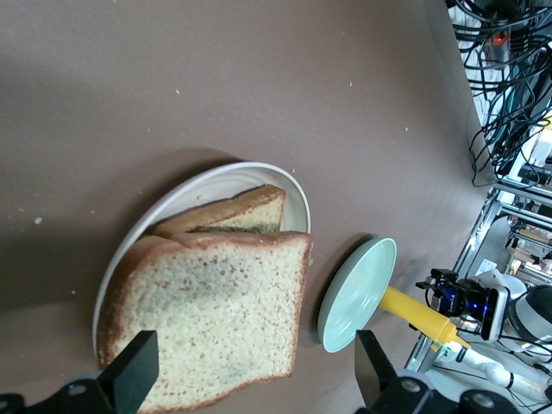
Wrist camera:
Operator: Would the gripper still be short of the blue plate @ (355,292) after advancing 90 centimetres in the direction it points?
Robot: No.
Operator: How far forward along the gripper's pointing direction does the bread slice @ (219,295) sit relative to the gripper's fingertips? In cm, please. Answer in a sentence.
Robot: The along-axis distance from the fingertips to the bread slice @ (219,295) works out to 5 centimetres.
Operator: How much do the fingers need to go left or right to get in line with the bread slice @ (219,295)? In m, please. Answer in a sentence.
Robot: The horizontal offset in the image from the tool tip to the bread slice @ (219,295) is 0.03 metres left.
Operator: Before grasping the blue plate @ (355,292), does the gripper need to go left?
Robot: No.
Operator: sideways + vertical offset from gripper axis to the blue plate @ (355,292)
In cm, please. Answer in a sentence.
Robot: The alignment correction needed for the blue plate @ (355,292) in the gripper frame is 14 centimetres right and 11 centimetres down.
